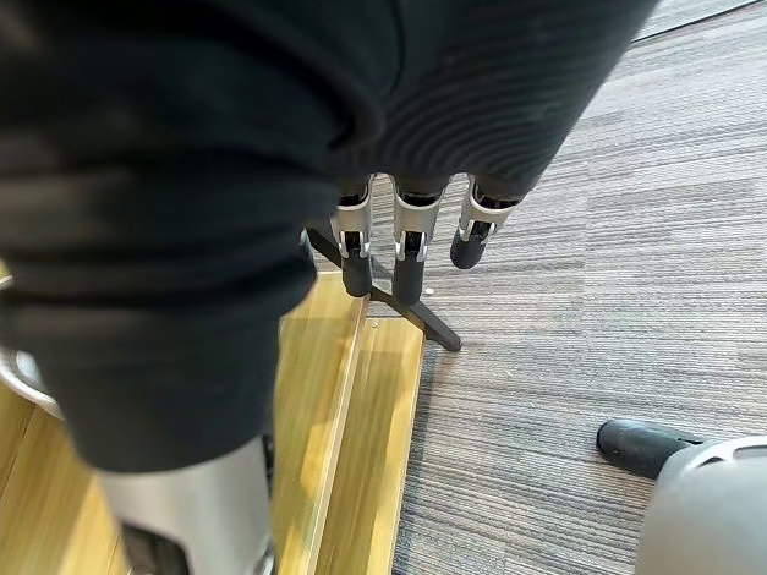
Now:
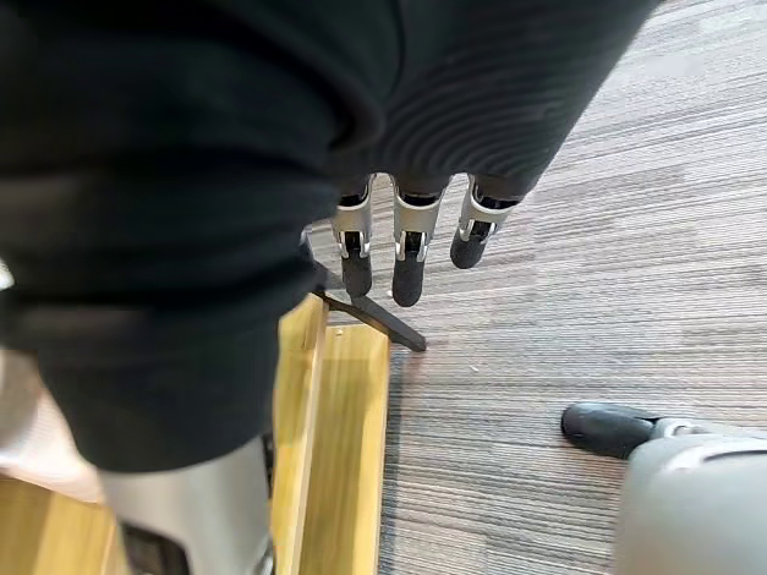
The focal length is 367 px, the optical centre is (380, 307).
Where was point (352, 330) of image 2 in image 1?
[388, 324]
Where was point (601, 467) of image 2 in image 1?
[635, 488]
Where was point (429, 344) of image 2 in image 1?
[465, 345]
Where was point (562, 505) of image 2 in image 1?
[589, 522]
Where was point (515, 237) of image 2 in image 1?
[564, 243]
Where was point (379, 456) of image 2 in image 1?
[404, 451]
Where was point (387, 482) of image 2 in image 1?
[409, 478]
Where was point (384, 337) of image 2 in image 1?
[420, 332]
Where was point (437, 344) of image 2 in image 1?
[472, 345]
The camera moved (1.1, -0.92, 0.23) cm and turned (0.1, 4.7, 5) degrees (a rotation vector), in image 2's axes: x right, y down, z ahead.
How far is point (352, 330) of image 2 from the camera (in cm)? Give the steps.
Match in image 1: (388, 324)
Lens distortion: small
Corrected for the turn = (388, 324) rotated by (-0.1, -4.7, -5) degrees = (359, 325)
Parallax in x = 359 - 352 = 7 px, too small to triangulate
Depth ≈ 58.1 cm
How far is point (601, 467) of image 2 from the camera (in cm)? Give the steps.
Match in image 1: (635, 488)
Lens distortion: small
Corrected for the turn = (635, 488) rotated by (-0.1, -4.7, -5) degrees = (607, 459)
Parallax in y = 459 - 467 = -8 px, too small to triangulate
Depth ≈ 47.9 cm
